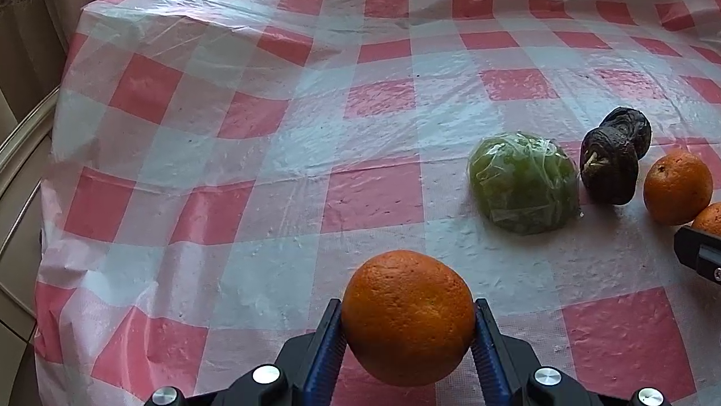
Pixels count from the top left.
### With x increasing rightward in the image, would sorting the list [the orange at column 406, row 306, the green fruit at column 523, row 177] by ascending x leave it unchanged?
yes

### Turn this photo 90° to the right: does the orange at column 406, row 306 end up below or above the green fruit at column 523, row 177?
above

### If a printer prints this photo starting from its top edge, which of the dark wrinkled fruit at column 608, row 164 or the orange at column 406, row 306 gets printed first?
the dark wrinkled fruit

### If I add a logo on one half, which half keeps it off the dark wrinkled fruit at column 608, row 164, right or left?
left

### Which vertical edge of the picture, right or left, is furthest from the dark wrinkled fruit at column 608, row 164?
left

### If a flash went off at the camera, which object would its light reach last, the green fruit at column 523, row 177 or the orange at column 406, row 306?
the green fruit

